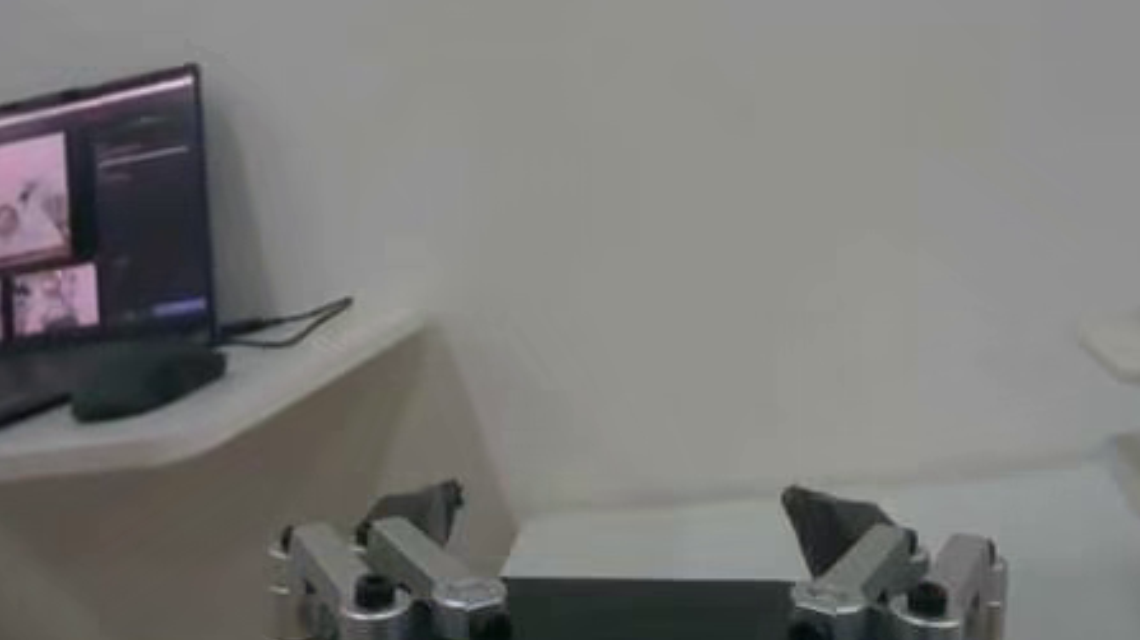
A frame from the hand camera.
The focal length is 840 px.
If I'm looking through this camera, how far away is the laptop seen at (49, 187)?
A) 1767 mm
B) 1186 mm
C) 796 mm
C

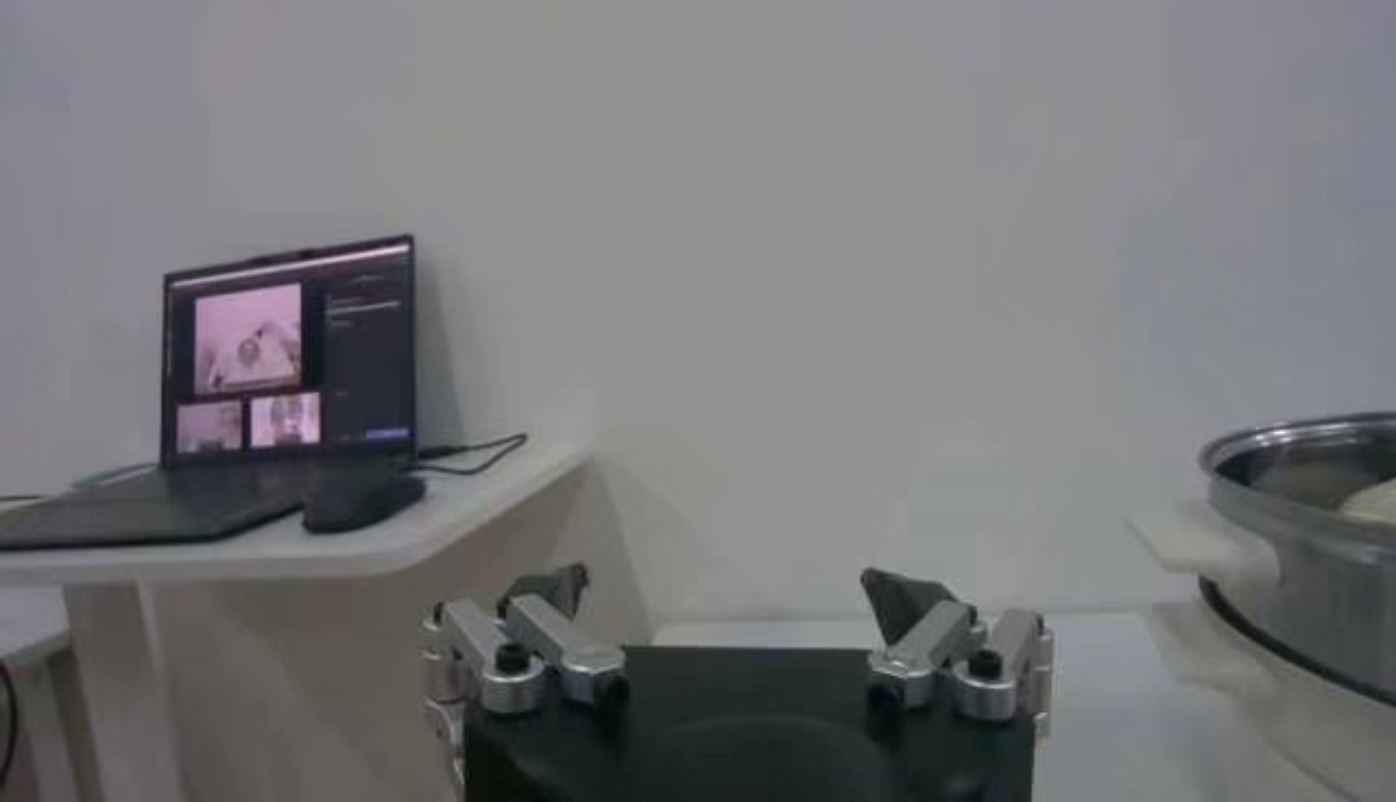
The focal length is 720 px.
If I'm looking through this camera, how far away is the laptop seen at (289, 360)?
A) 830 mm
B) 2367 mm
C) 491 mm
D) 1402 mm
A

